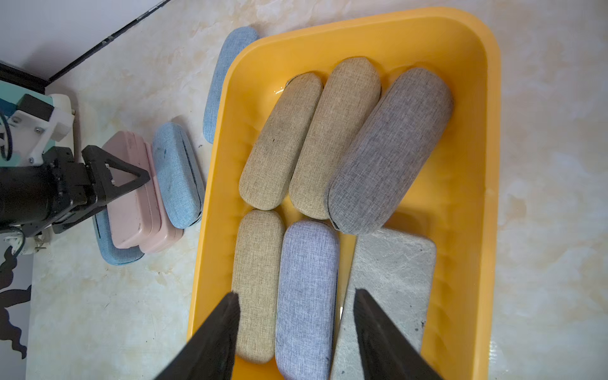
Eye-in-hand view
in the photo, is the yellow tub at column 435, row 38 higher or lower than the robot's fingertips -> In the photo, the yellow tub at column 435, row 38 appears higher than the robot's fingertips.
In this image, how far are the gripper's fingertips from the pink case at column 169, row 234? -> About 0.30 m straight-line.
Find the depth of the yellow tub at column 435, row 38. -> About 0.19 m.
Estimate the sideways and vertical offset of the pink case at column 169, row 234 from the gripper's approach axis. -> It's 0.20 m to the left and 0.12 m down.
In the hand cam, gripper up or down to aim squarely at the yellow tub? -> I'd say up.
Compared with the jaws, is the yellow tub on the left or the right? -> Should be right.
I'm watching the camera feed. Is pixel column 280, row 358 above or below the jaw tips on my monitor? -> Pixel column 280, row 358 appears below the jaw tips in the frame.
